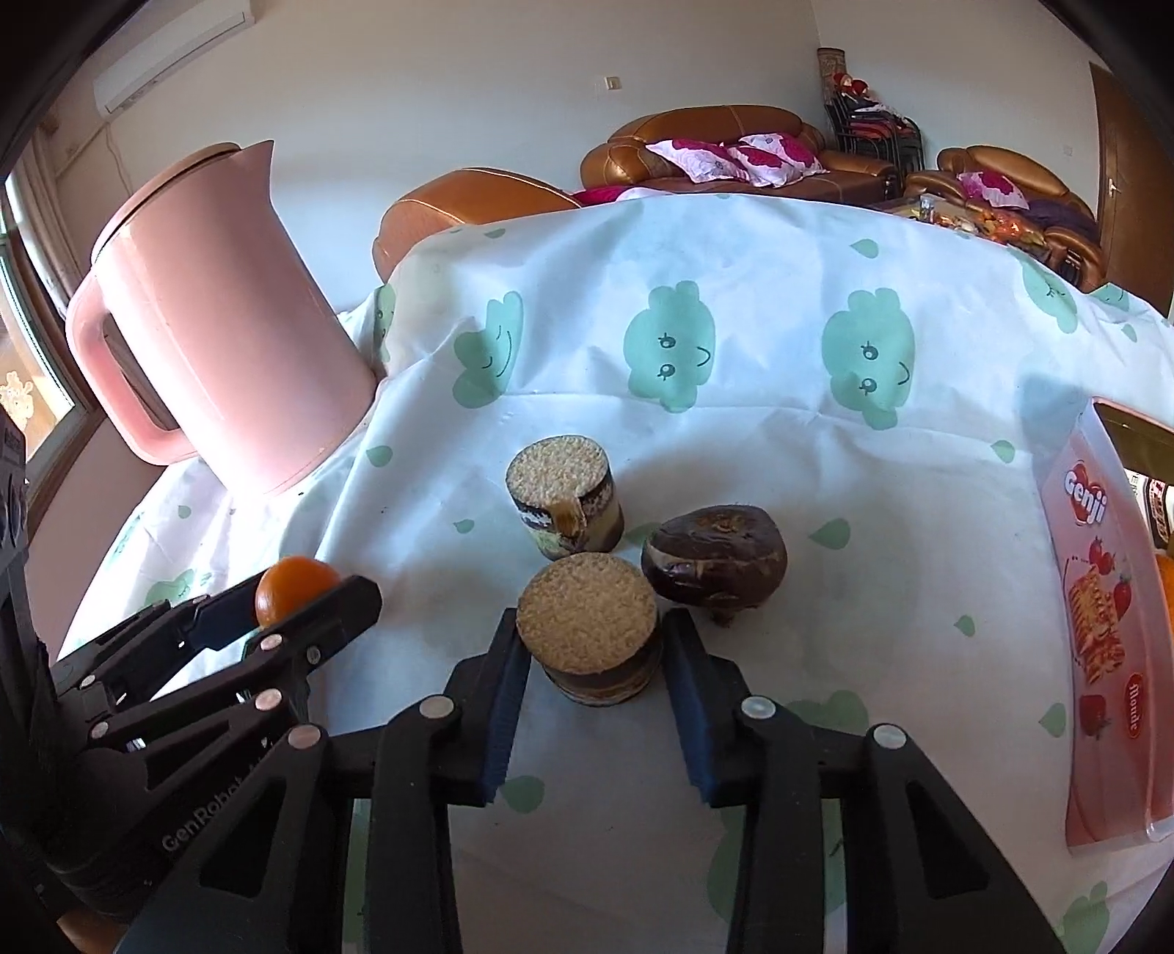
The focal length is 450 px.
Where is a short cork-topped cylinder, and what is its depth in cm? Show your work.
Position in the image: (560, 485)
Opposite edges: (519, 510), (613, 484)
Apparent span = √((613 - 519)² + (510 - 484)²) = 98 px
True span ≈ 3.0 cm
Distance = focal length × true span / apparent span = 450 × 3.0 / 98 = 13.8 cm
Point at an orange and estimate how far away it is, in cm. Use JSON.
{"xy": [295, 581], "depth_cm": 12.1}
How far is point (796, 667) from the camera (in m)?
0.109
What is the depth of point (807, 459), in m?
0.152
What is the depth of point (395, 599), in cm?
15.5
